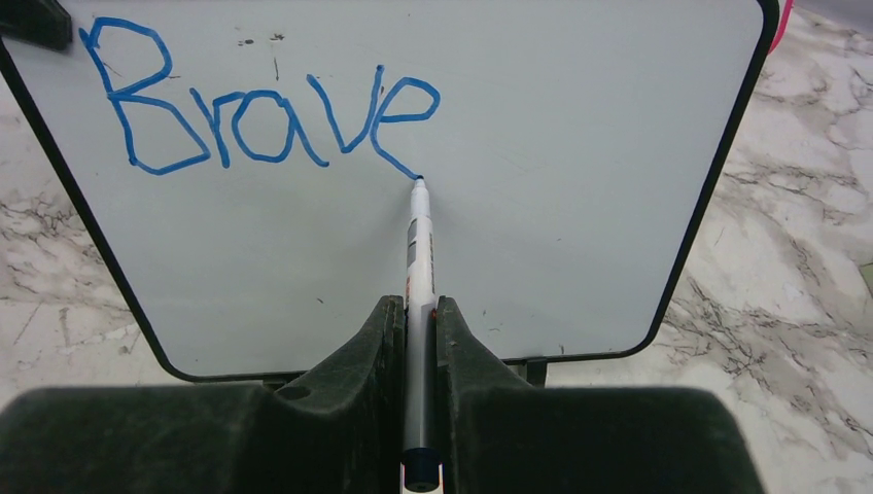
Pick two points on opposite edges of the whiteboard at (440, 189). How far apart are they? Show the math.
Real size ≈ 29.7 cm
Edge pixels: (68, 189), (710, 189)
Size in the image = 710 − 68 = 642 px
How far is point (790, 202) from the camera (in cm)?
37.6
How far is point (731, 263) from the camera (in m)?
0.352
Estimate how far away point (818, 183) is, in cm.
38.5
